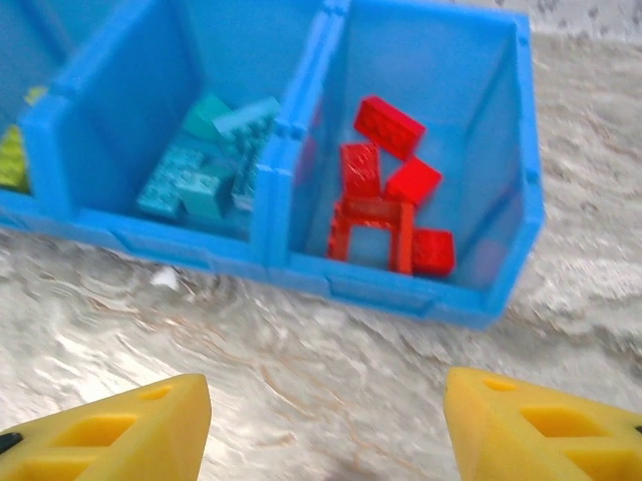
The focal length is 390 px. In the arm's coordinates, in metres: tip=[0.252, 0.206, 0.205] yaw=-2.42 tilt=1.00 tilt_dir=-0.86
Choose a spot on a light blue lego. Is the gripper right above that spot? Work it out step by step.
Light blue lego: at (204, 192)
Where the gripper would land: (326, 450)
Error right in the picture ≈ -0.090 m
Error up in the picture ≈ 0.174 m
Picture right, in the arm's axes = (cos(yaw), sin(yaw)) = (cos(-2.42), sin(-2.42)) = (-0.751, -0.661)
Picture up, in the arm's axes = (-sin(yaw), cos(yaw)) = (0.661, -0.751)
Move = error right × picture right + error up × picture up = -0.090 × (-0.751, -0.661) + 0.174 × (0.661, -0.751) = (0.183, -0.071) m
Target = tip + move = (0.252, 0.206) + (0.183, -0.071) = (0.435, 0.135) m
Length of the move = √(0.183² + (-0.071)²) = 0.196 m
Lined up (within 0.02 m)? 0.196 ≥ 0.02, so no
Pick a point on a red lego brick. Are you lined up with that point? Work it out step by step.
Red lego brick: at (384, 124)
Where the gripper would land: (326, 450)
Error right in the picture ≈ 0.060 m
Error up in the picture ≈ 0.259 m
Picture right, in the arm's axes = (cos(yaw), sin(yaw)) = (cos(-2.42), sin(-2.42)) = (-0.751, -0.661)
Picture up, in the arm's axes = (-sin(yaw), cos(yaw)) = (0.661, -0.751)
Move = error right × picture right + error up × picture up = 0.060 × (-0.751, -0.661) + 0.259 × (0.661, -0.751) = (0.126, -0.234) m
Target = tip + move = (0.252, 0.206) + (0.126, -0.234) = (0.378, -0.028) m
Length of the move = √(0.126² + (-0.234)²) = 0.266 m
Lined up (within 0.02 m)? 0.266 ≥ 0.02, so no
